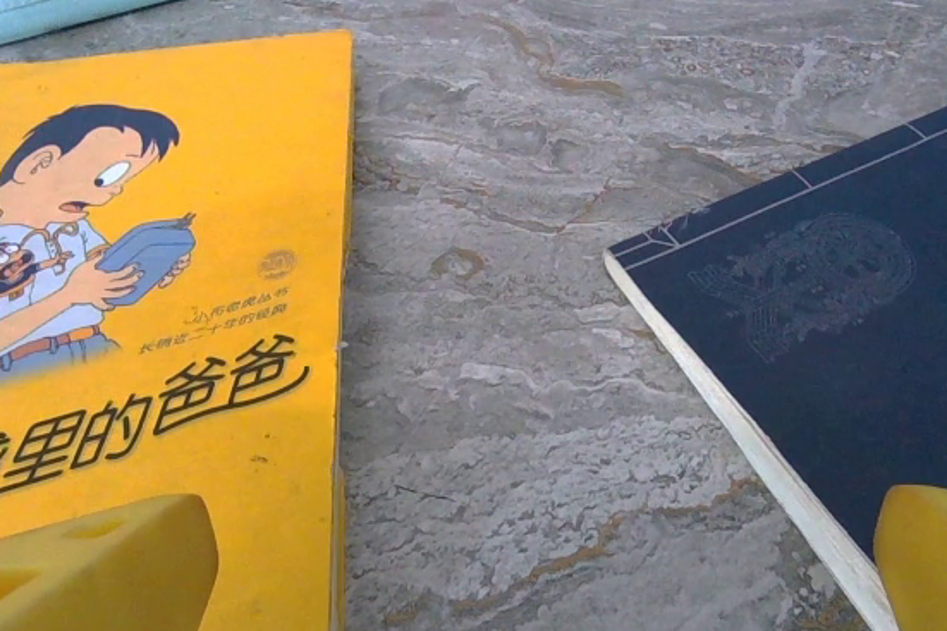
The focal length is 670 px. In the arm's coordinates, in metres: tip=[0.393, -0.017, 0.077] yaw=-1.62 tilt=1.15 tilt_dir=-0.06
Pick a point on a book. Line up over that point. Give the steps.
Book: at (875, 312)
Where the gripper would land: (543, 621)
Offset right in the image ≈ 0.088 m
Offset up in the image ≈ 0.070 m
Image right, in the arm's axes = (cos(yaw), sin(yaw)) = (cos(-1.62), sin(-1.62)) = (-0.049, -0.999)
Image up, in the arm's axes = (-sin(yaw), cos(yaw)) = (0.999, -0.049)
Move = offset right × image right + offset up × image up = 0.088 × (-0.049, -0.999) + 0.070 × (0.999, -0.049) = (0.066, -0.091) m
Target = tip + move = (0.393, -0.017) + (0.066, -0.091) = (0.459, -0.108) m
Distance to move = √(0.066² + (-0.091)²) = 0.112 m
Already lined up (within 0.02 m)? 0.112 ≥ 0.02, so no
